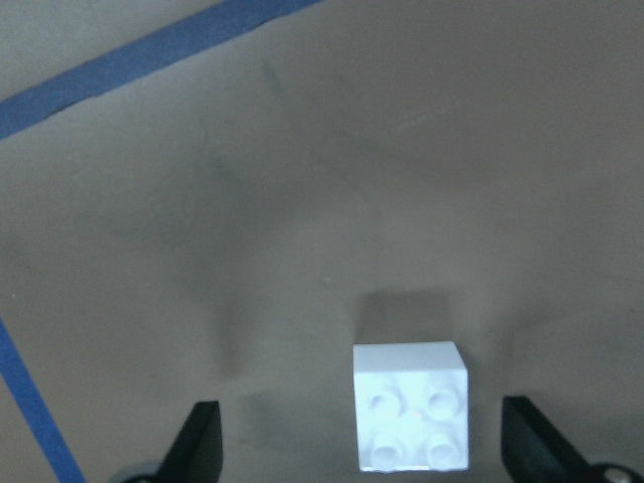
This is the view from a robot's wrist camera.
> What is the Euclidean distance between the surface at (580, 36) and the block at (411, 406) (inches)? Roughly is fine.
~4 in
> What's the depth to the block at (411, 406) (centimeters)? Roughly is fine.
The depth is 13 cm.
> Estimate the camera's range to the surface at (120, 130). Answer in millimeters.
Depth: 140 mm.
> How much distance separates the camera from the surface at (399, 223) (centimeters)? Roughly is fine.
It's 14 cm away.
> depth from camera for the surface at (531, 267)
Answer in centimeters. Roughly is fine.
Roughly 14 cm from the viewpoint.
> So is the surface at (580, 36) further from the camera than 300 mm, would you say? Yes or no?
No.
